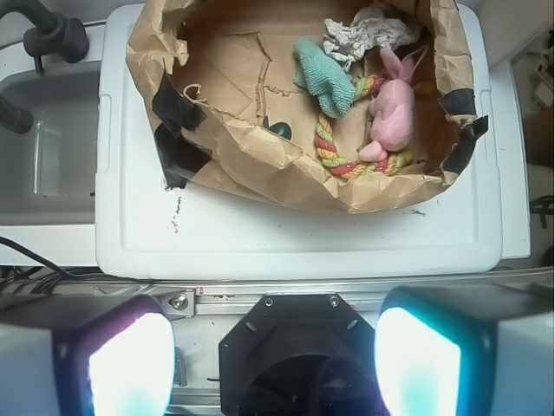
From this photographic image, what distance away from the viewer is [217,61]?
0.255 meters

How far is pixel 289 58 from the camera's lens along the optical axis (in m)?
0.257

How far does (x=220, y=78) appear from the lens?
254mm

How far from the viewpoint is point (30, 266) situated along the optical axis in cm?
26.7

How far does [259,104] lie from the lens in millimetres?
253

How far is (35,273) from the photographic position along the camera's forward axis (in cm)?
27.0

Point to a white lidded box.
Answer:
(286, 234)

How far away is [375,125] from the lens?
0.234 m

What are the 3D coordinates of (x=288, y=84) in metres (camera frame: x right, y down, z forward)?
(0.022, -0.115, 0.255)

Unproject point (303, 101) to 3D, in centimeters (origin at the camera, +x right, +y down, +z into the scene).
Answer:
(3.6, -9.9, 25.5)

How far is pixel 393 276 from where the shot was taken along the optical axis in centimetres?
25.6
